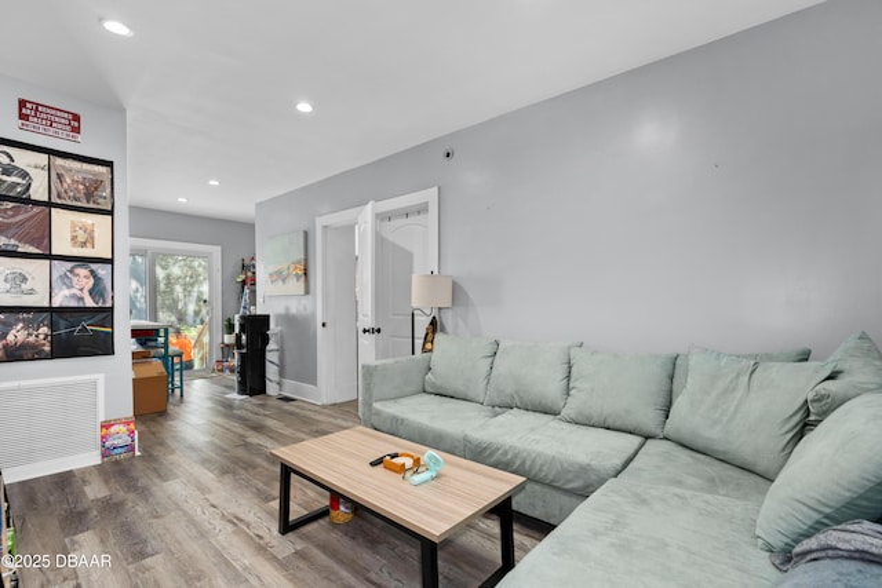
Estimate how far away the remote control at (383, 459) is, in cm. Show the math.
Edge pixels: (369, 465), (397, 452)
True size parallel to the image plane ≈ 14.1 cm
Size in the image = sqrt((397 - 369)^2 + (465 - 452)^2) = 31 px
Focal length ≈ 410 px
Distance = focal length * true size / size in the image = 410 * 14.1 / 31 = 186.5 cm
